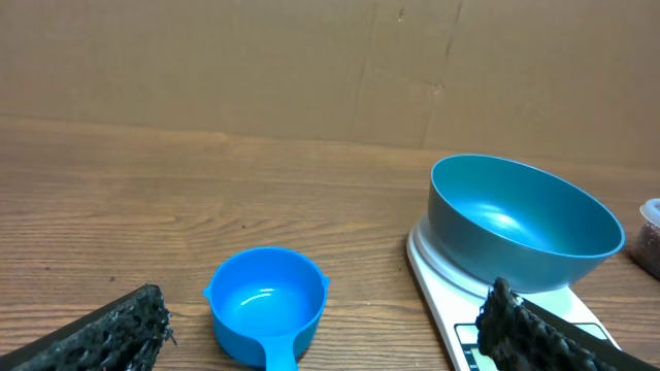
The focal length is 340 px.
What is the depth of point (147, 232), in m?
0.35
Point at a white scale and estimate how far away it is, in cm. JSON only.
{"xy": [455, 290], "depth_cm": 30.6}
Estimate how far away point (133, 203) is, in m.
0.39
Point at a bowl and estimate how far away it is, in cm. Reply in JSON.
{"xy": [523, 230], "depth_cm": 37.2}
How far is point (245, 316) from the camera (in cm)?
27.1
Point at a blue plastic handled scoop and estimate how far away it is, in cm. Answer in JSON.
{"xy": [266, 290], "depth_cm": 28.9}
